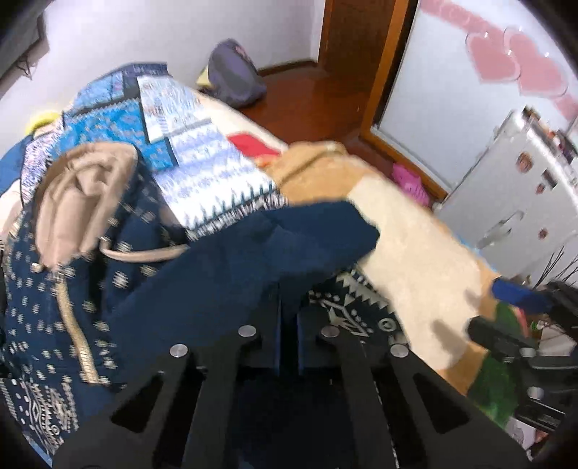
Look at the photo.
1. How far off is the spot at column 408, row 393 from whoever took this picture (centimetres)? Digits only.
4
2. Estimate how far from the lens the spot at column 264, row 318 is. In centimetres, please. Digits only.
9
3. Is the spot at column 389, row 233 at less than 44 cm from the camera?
Yes.
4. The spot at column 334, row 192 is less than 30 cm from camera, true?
Yes.
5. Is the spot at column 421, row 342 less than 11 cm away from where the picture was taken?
No.
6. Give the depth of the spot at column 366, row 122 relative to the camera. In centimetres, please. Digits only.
94
